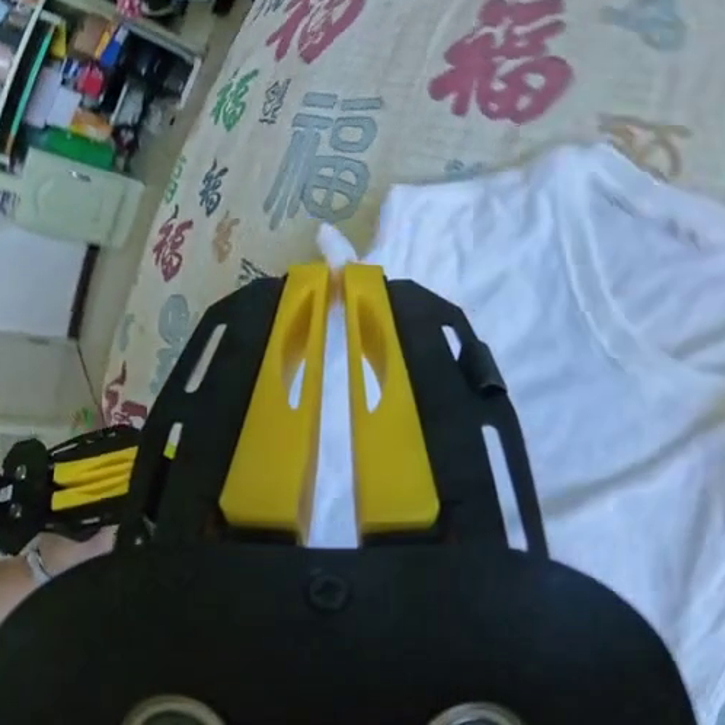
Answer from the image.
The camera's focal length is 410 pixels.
Estimate the distance from the camera to the surface at [597, 348]. In centimetres, please.
21.1
Estimate the distance from the camera to the surface at [371, 173]. In centimetres, please.
31.4
Estimate the distance from the camera to the surface at [240, 601]. In centimetres, please.
4.9
